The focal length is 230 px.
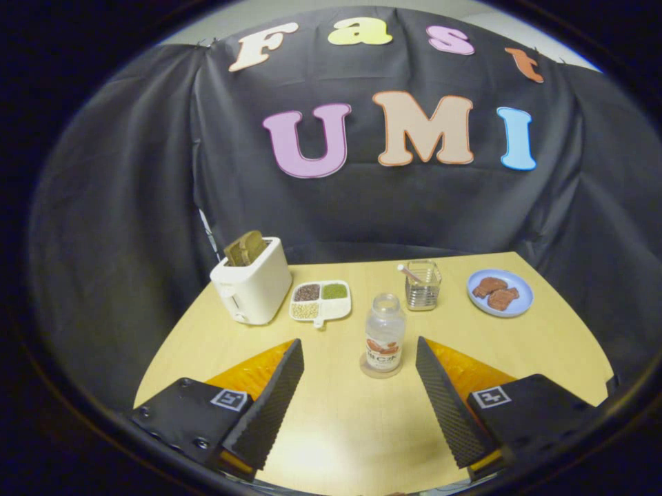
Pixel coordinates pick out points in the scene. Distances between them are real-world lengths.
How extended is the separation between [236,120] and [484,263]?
1053mm

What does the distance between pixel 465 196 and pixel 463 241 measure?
0.21 m

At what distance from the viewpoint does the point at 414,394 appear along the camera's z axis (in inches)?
11.25

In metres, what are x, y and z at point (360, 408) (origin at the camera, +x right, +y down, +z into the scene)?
(0.035, 0.301, 0.277)

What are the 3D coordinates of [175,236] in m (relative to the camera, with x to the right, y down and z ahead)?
(-0.593, -0.055, 0.705)

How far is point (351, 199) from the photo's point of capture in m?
0.76

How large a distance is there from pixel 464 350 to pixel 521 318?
20.5cm

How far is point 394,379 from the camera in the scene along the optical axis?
1.068ft

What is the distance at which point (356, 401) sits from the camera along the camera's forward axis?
0.963ft

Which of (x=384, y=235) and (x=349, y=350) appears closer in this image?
(x=349, y=350)

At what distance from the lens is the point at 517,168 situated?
593 mm

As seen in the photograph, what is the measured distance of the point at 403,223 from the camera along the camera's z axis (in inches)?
30.57

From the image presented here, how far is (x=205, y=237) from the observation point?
83.2 cm

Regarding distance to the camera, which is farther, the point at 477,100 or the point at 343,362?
the point at 477,100

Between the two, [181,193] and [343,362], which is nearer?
[343,362]

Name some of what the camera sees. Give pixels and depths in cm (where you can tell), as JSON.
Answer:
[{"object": "white toaster", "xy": [252, 283], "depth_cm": 45.2}, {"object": "blue plate", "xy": [500, 291], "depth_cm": 46.2}, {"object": "clear cup", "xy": [422, 284]}, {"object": "light wooden table", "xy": [538, 344], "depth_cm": 29.2}, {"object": "round coaster", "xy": [380, 370], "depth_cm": 34.3}, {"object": "bottle", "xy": [384, 333], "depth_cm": 28.6}]

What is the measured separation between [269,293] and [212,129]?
731 mm

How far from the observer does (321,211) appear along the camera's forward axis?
2.592 ft
